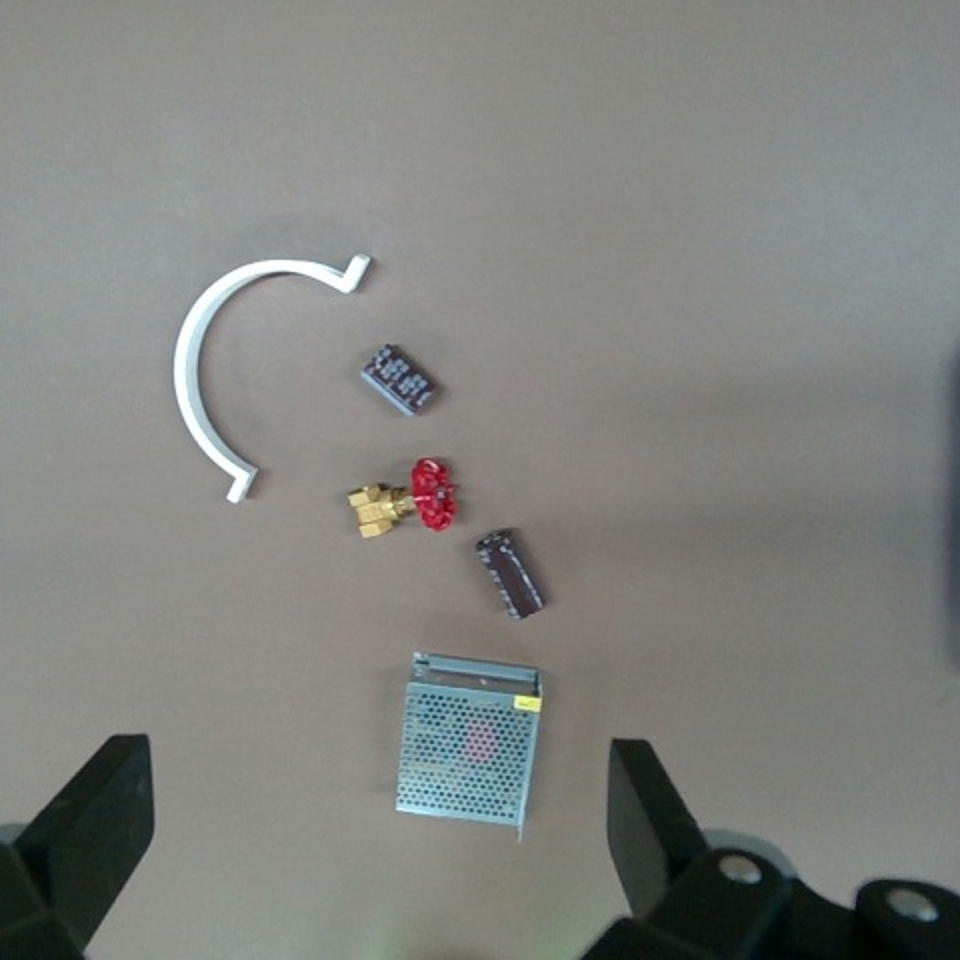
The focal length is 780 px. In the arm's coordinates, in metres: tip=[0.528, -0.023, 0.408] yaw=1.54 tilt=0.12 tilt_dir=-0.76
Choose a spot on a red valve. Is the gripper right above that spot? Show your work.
Red valve: pixel (433, 489)
Where the gripper would land: (459, 472)
Error right in the image: about -0.017 m
Error up in the image: about -0.006 m
Image right, in the arm's axes = (cos(yaw), sin(yaw)) = (cos(1.54), sin(1.54)) = (0.031, 1.000)
Image up, in the arm's axes = (-sin(yaw), cos(yaw)) = (-1.000, 0.031)
Move = error right * image right + error up * image up = -0.017 * (0.031, 1.000) + (-0.006) * (-1.000, 0.031) = (0.005, -0.017) m
New position = tip + move = (0.528, -0.023) + (0.005, -0.017) = (0.533, -0.040) m
Length of the move = sqrt(0.005^2 + (-0.017)^2) = 0.018 m
Lined up (within 0.02 m)? 0.018 < 0.02, so yes
